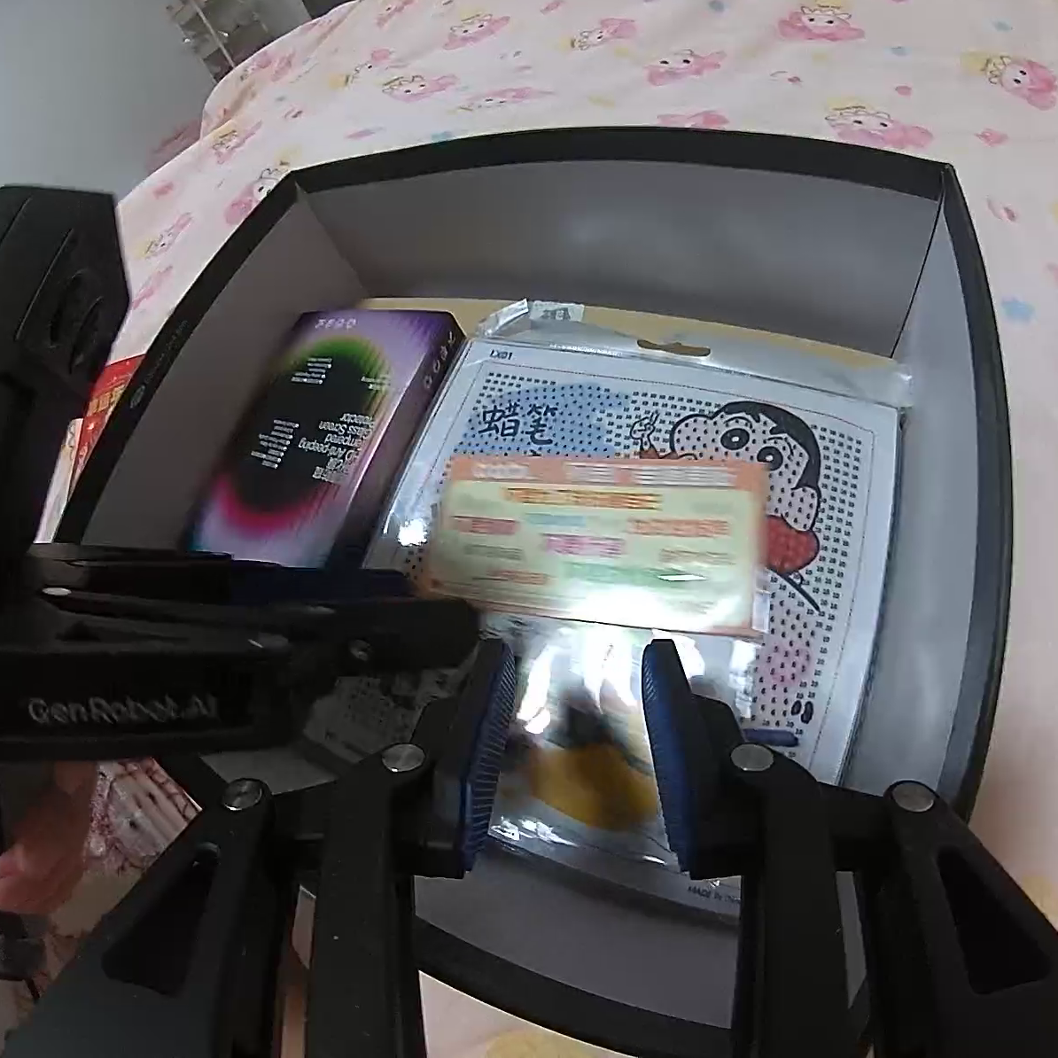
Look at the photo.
Suppose the black open box @ (976, 456) gets nudged to the right in the picture; would it end up more centred?
Answer: no
Would shoving the purple screen-protector box @ (321, 439) rightward bring it closer to the middle of the picture?
Answer: yes
Which direction, left or right, would you tug the black open box @ (976, 456) to get it nearer the middle of the image?
Answer: left
